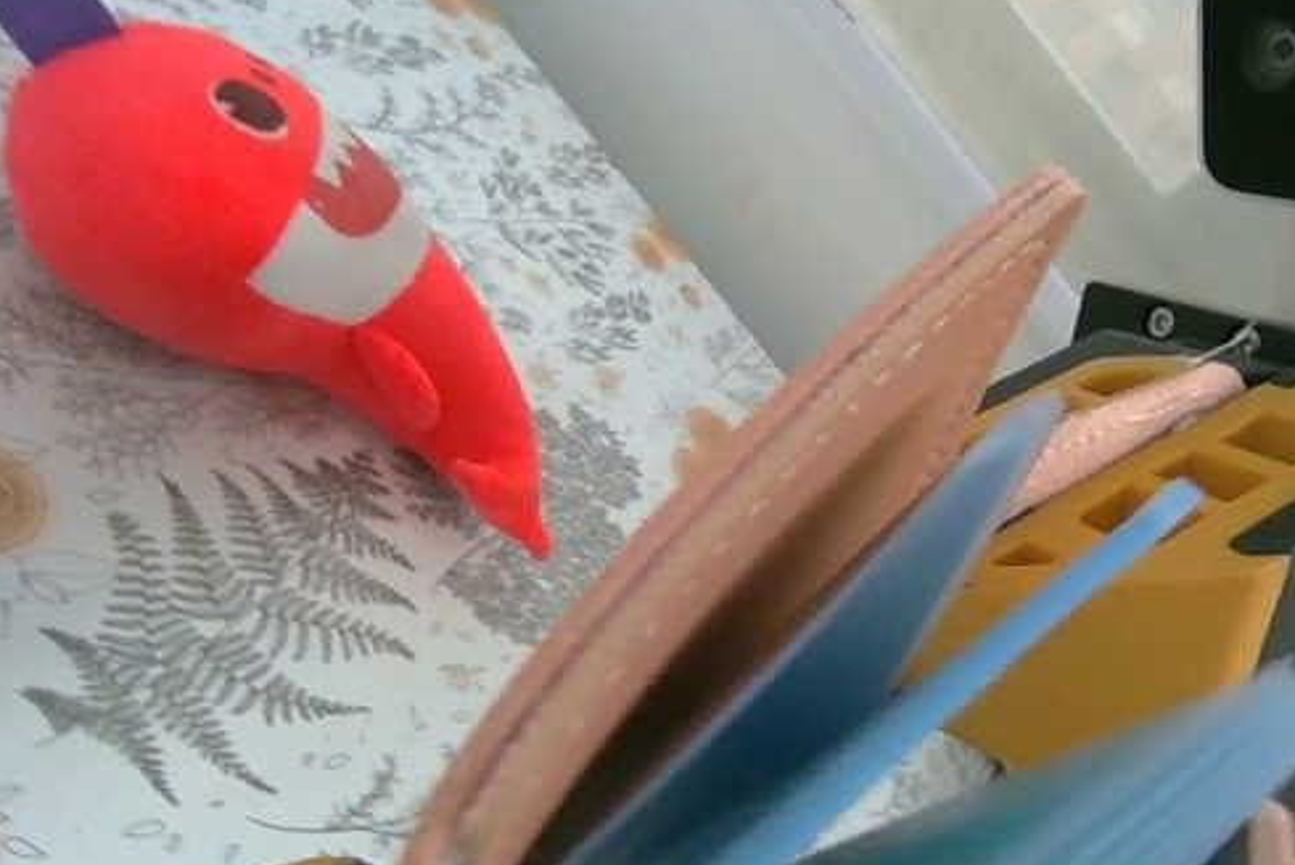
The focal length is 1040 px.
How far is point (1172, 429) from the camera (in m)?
0.133
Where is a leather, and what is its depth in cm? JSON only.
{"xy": [720, 575], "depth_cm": 6.0}
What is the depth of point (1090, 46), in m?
0.650
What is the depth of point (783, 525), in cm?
6.2
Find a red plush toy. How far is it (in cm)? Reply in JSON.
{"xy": [191, 191], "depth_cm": 29.7}
